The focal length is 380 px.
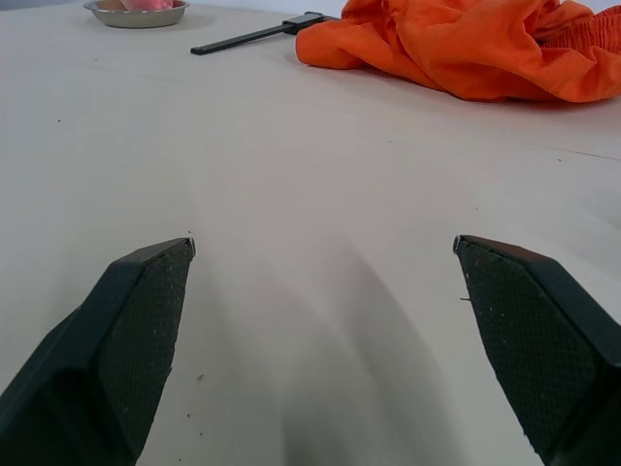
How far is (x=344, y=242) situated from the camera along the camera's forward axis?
173 mm

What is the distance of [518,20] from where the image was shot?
0.262m

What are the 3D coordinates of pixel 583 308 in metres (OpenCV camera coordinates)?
(0.047, 0.013, 0.064)

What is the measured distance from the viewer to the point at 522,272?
0.074 metres

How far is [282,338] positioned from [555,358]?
8.4cm

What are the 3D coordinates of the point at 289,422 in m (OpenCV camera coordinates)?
(-0.004, 0.054, 0.107)

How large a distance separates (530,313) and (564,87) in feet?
0.931

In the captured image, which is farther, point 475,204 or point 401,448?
point 475,204

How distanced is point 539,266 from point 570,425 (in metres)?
0.028

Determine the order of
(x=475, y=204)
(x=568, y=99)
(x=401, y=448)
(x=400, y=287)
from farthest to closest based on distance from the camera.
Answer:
1. (x=568, y=99)
2. (x=475, y=204)
3. (x=400, y=287)
4. (x=401, y=448)

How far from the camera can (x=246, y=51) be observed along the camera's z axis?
448 mm

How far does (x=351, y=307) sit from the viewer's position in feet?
0.465

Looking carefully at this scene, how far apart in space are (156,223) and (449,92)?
29.0 cm

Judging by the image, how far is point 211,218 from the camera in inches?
7.42

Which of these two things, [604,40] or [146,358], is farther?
[604,40]

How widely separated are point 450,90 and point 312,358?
0.942ft

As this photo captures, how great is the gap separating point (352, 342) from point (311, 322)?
0.016 metres

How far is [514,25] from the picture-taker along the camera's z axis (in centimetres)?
26.3

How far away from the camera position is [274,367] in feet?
0.398

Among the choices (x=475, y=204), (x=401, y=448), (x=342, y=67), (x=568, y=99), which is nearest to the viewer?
(x=401, y=448)

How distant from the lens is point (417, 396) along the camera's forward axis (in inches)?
4.44

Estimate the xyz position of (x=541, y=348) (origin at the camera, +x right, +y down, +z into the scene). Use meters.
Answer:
(0.042, 0.021, 0.067)
